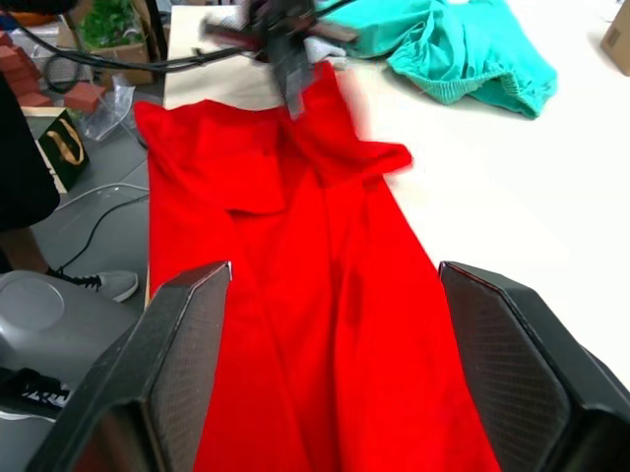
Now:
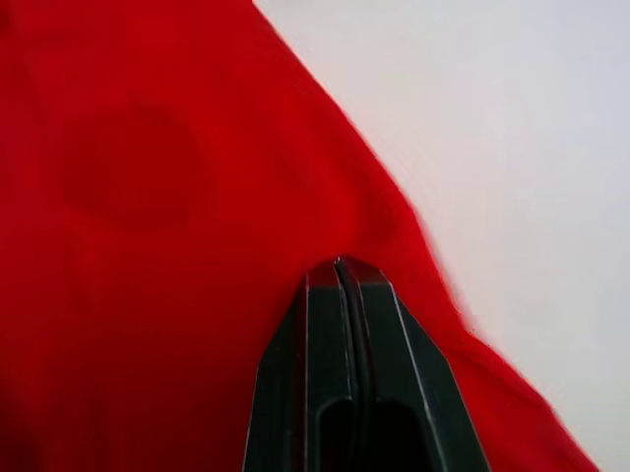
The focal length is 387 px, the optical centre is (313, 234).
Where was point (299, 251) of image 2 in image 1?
[430, 325]
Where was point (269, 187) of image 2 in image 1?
[418, 293]
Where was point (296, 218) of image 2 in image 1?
[430, 309]
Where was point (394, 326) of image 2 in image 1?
on the gripper
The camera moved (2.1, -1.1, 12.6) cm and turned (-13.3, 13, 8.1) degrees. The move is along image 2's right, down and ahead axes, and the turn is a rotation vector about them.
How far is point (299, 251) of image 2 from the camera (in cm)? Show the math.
Match in image 1: (430, 325)
Lens distortion: small
With the camera's turn undone = (430, 325) rotated by (13.3, -13, -8.1) degrees = (342, 221)
Shift in x = 342 - 299 = 43 px
Pixels from centre = 342 - 313 = 29 px
Depth = (focal length · move right - pixels from centre · move ahead) / shift = (387 · 2.1 - 29 · 12.6) / 43 = (812.7 - 365.4) / 43 = 447.3 / 43 = 10.4 cm
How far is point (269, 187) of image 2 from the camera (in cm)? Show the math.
Match in image 1: (418, 293)
Lens distortion: small
With the camera's turn undone = (418, 293) rotated by (13.3, -13, -8.1) degrees = (328, 193)
Shift in x = 328 - 269 = 59 px
Pixels from centre = 328 - 313 = 15 px
Depth = (focal length · move right - pixels from centre · move ahead) / shift = (387 · 2.1 - 15 · 12.6) / 59 = (812.7 - 189) / 59 = 623.7 / 59 = 10.6 cm
